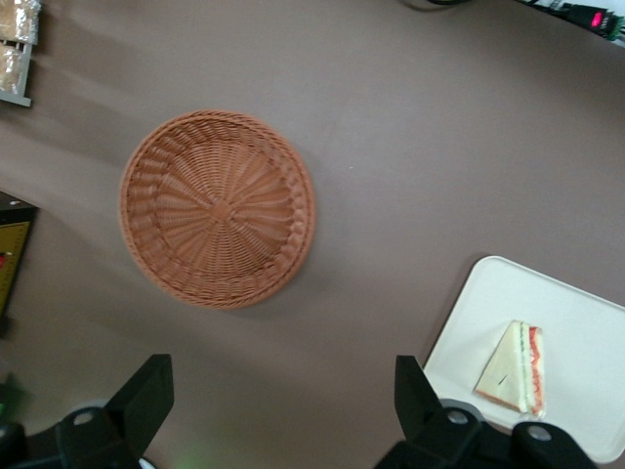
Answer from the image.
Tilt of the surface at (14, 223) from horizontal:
88°
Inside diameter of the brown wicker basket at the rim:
27.4 centimeters
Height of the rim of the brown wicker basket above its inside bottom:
4.4 centimeters
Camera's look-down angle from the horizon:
82°
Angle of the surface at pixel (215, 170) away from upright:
87°
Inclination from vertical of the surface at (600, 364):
90°
